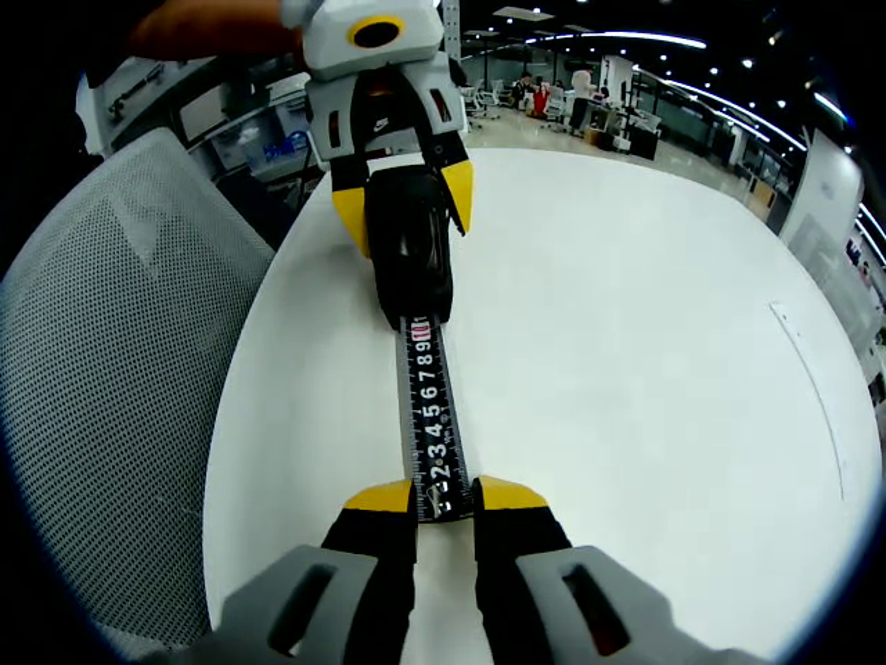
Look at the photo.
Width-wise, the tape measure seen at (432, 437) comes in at 2.4 centimeters.
